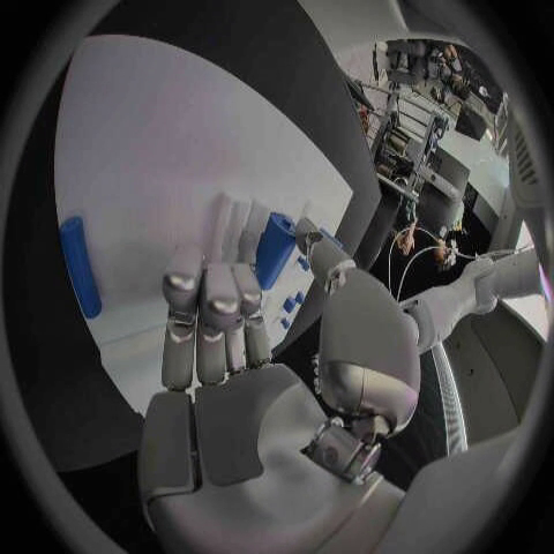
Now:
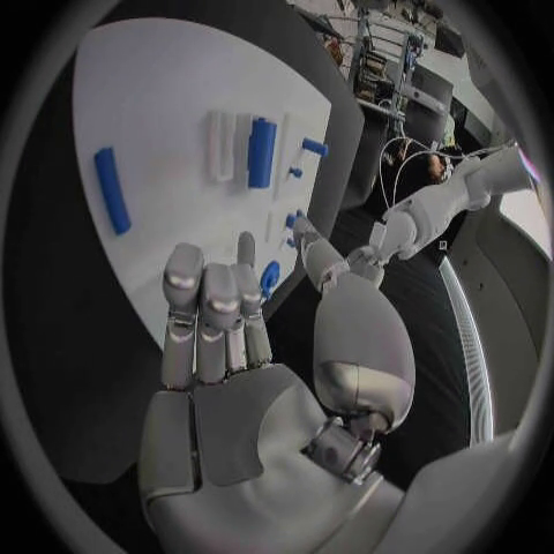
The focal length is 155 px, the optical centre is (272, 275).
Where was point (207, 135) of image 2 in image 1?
[211, 223]
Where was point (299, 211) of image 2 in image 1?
[299, 294]
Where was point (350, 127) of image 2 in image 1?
[366, 209]
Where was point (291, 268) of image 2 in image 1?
[284, 335]
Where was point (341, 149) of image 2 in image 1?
[353, 230]
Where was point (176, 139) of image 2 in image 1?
[172, 223]
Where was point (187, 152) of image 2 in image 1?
[184, 240]
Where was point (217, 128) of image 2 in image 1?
[224, 216]
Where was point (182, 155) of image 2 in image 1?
[178, 242]
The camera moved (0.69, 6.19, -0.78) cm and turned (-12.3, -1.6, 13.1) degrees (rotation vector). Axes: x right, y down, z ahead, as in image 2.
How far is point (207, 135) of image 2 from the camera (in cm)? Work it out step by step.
Match in image 1: (211, 223)
Lens distortion: too large to triangulate
Depth ≈ 11.9 cm
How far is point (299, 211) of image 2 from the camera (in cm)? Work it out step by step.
Match in image 1: (299, 294)
Lens distortion: too large to triangulate
Depth ≈ 33.1 cm
